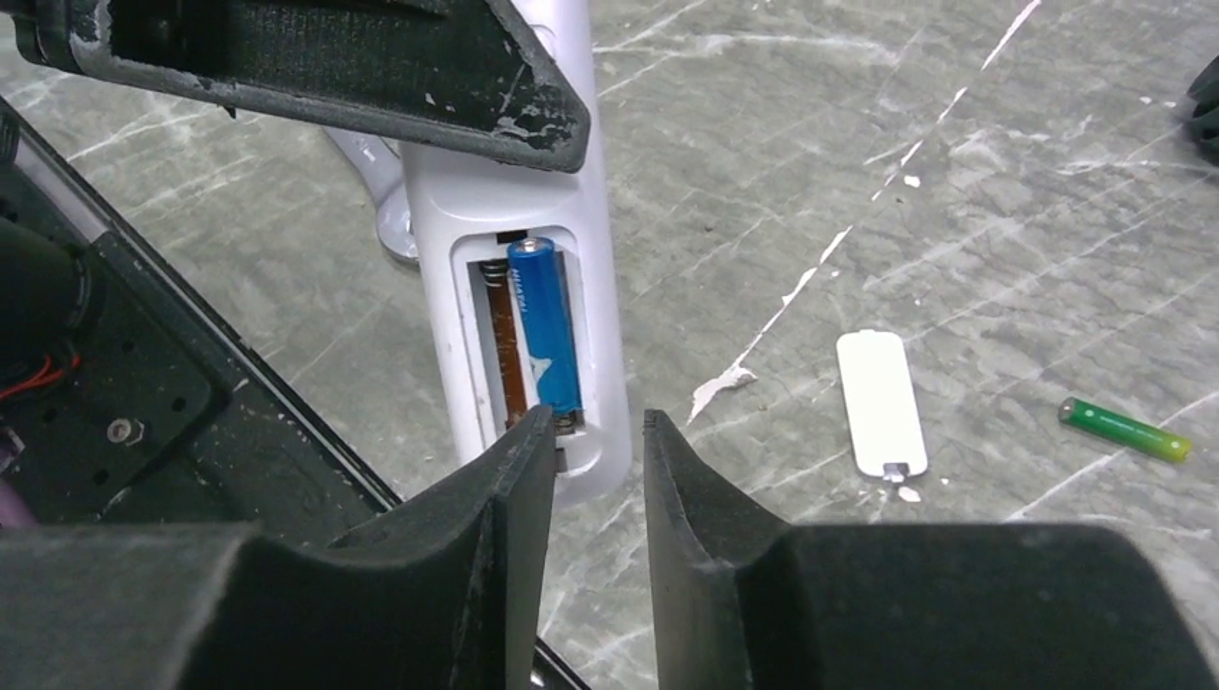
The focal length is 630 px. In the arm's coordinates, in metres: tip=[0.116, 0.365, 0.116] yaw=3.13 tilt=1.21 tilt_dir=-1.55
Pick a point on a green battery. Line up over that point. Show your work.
Green battery: pixel (1124, 430)
Spot straight below the gripper: (596, 420)
Error right in the image ≈ 0.190 m
Error up in the image ≈ 0.016 m
Image right, in the arm's axes = (cos(yaw), sin(yaw)) = (cos(3.13), sin(3.13)) = (-1.000, 0.012)
Image up, in the arm's axes = (-sin(yaw), cos(yaw)) = (-0.012, -1.000)
Move = error right * image right + error up * image up = 0.190 * (-1.000, 0.012) + 0.016 * (-0.012, -1.000) = (-0.190, -0.014) m
Goal = tip + move = (0.116, 0.365) + (-0.190, -0.014) = (-0.074, 0.351) m
Length of the move = sqrt((-0.190)^2 + (-0.014)^2) = 0.191 m
Already lined up (within 0.02 m)? 0.191 >= 0.02, so no
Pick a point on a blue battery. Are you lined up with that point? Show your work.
Blue battery: pixel (545, 342)
Spot straight below the gripper: (596, 420)
Error right in the image ≈ -0.010 m
Error up in the image ≈ 0.015 m
Image right, in the arm's axes = (cos(yaw), sin(yaw)) = (cos(3.13), sin(3.13)) = (-1.000, 0.012)
Image up, in the arm's axes = (-sin(yaw), cos(yaw)) = (-0.012, -1.000)
Move = error right * image right + error up * image up = -0.010 * (-1.000, 0.012) + 0.015 * (-0.012, -1.000) = (0.010, -0.015) m
Goal = tip + move = (0.116, 0.365) + (0.010, -0.015) = (0.126, 0.350) m
Length of the move = sqrt(0.010^2 + (-0.015)^2) = 0.018 m
Lined up (within 0.02 m)? 0.018 < 0.02, so yes
